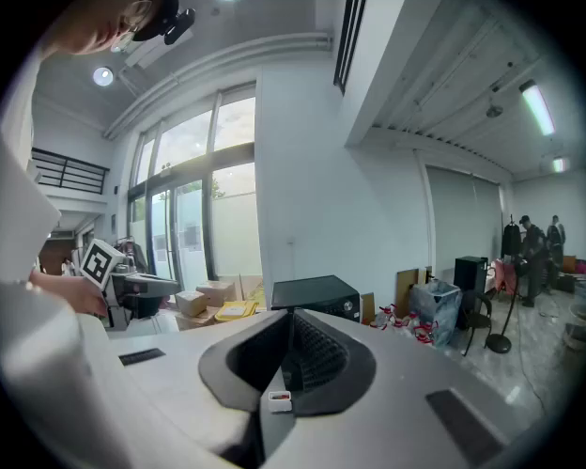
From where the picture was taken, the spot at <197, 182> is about 2.16 m away.
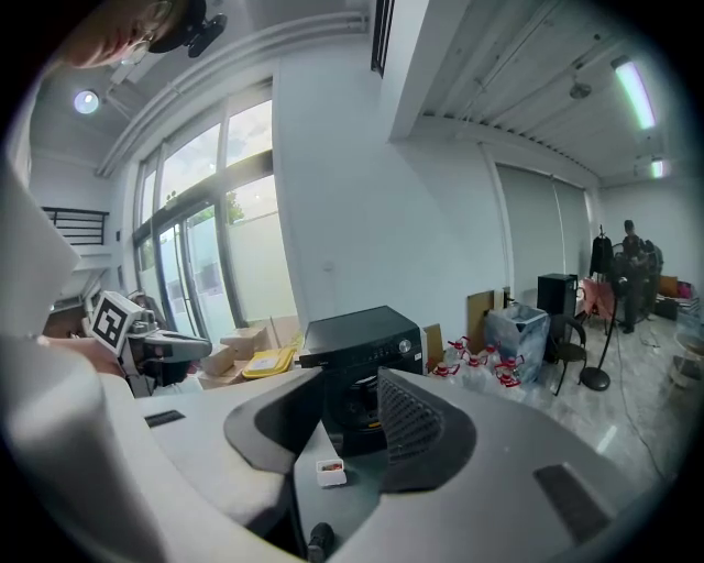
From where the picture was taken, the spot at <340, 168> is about 1.41 m away.
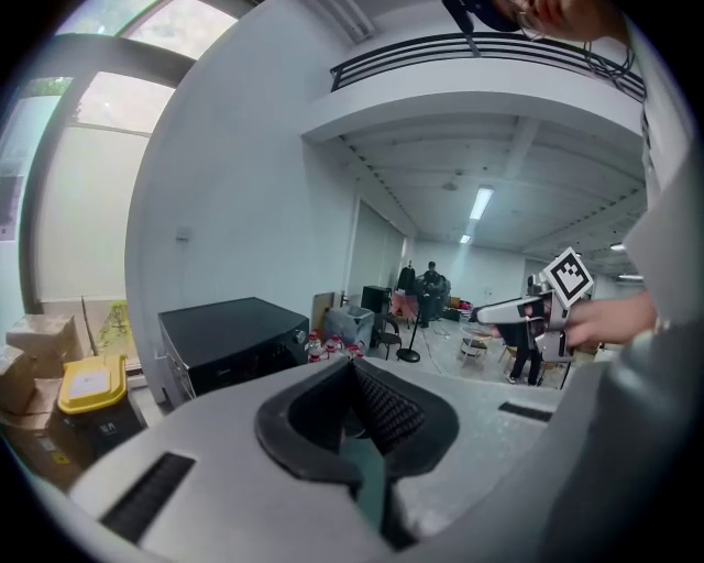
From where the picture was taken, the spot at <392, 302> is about 4.09 m away.
